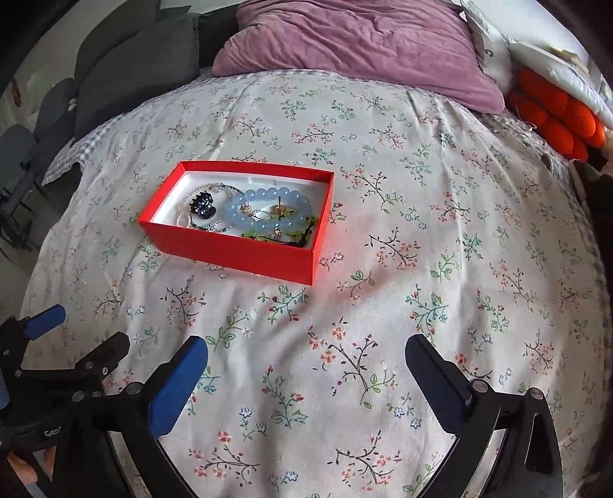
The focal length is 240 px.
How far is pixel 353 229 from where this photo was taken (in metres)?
0.239

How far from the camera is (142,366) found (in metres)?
0.174

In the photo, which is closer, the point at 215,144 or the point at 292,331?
the point at 292,331

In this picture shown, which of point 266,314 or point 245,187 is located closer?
point 266,314

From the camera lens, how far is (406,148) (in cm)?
29.4

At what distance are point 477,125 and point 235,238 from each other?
1.662 ft

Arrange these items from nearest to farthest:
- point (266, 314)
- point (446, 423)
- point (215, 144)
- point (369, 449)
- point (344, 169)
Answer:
point (446, 423) < point (369, 449) < point (266, 314) < point (344, 169) < point (215, 144)

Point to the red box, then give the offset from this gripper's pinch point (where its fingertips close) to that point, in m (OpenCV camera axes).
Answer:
[245, 245], offset (-0.049, -0.055, 0.048)

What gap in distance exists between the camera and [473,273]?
0.206 metres

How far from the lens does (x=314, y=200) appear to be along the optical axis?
20.8 centimetres

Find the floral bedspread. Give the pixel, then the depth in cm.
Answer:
(383, 307), 19.2 cm

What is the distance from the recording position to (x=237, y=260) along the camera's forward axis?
0.202m

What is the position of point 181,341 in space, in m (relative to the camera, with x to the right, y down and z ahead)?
(-0.115, 0.065, 0.186)

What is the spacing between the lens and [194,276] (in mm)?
213

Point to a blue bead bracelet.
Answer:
[264,209]

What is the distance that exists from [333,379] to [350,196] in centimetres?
19.3

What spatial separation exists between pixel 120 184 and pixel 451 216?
51.8cm

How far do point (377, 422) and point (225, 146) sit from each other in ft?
1.260

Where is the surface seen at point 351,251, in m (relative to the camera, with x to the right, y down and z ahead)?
(0.043, -0.017, 0.227)

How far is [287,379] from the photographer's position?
173mm
